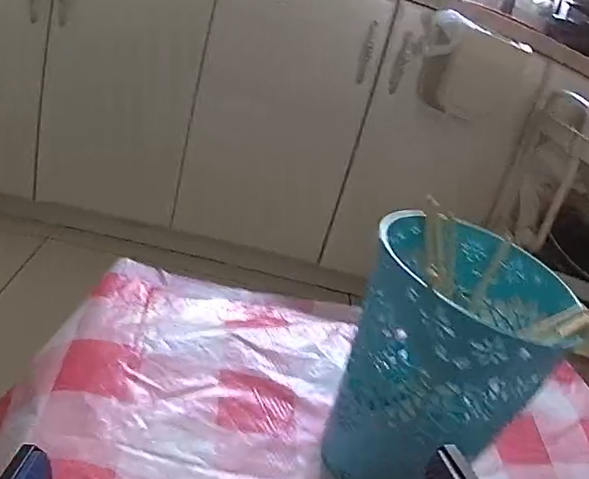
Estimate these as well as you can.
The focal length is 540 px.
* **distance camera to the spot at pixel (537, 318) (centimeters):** 30.7
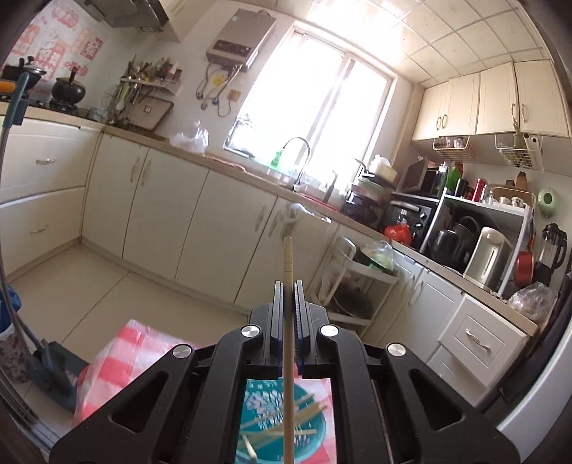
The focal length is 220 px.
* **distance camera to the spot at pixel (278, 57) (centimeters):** 141.2
